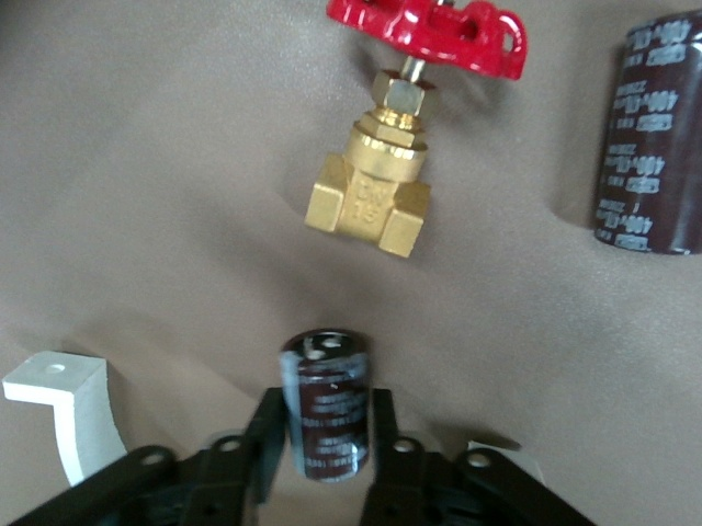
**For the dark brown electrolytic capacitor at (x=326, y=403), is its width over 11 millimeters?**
yes

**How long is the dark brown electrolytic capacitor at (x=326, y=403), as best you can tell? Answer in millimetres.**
~52 millimeters

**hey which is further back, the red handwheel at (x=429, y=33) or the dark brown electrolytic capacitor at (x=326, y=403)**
the dark brown electrolytic capacitor

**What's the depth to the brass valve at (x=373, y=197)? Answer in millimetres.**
~124 millimeters

